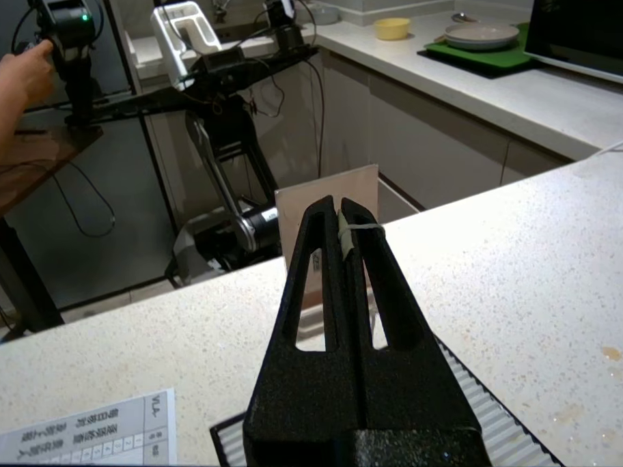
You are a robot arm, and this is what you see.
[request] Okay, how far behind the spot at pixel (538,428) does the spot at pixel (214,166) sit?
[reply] roughly 95.7 cm
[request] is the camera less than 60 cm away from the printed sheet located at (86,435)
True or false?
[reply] true
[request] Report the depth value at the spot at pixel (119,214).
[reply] roughly 163.0 cm
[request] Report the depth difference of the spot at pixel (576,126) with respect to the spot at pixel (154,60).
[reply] roughly -63.2 cm
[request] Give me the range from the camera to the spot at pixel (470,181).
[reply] roughly 109.9 cm
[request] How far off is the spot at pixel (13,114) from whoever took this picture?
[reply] roughly 64.6 cm
